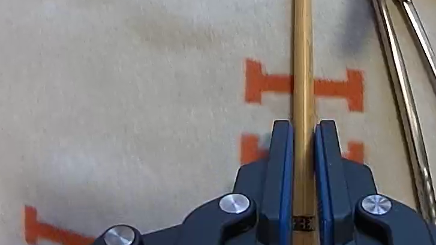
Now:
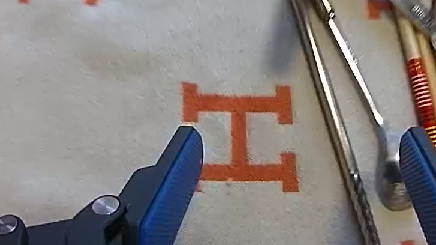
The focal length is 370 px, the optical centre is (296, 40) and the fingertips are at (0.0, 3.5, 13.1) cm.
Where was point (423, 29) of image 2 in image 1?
out of view
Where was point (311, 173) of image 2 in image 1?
[379, 166]
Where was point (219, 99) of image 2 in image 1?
[286, 81]
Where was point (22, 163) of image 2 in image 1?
[58, 139]
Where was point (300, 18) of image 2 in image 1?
[375, 0]
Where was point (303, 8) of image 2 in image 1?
out of view
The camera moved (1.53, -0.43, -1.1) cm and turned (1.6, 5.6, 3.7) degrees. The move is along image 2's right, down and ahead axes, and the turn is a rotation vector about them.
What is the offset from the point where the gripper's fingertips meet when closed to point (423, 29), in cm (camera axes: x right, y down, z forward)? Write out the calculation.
Match in image 1: out of view, so can't triangulate
Depth ≈ 17.2 cm
Right of the camera ≈ 6.2 cm
Down from the camera ≈ -0.5 cm
From the fingertips = (right, down, depth) - fingertips = (6.2, -0.5, 17.2) - (0.0, 3.5, 13.1) = (6.2, -4.0, 4.1) cm
If I closed now, would that point be between the fingertips? no
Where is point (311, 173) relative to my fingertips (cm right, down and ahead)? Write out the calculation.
Match in image 1: (379, 166)
Lens distortion: too large to triangulate
Depth ≈ 14.3 cm
Right of the camera ≈ 0.6 cm
Down from the camera ≈ 5.4 cm
From the fingertips = (right, down, depth) - fingertips = (0.6, 5.4, 14.3) - (0.0, 3.5, 13.1) = (0.6, 1.9, 1.2) cm
If I closed now, would that point be between the fingertips? no
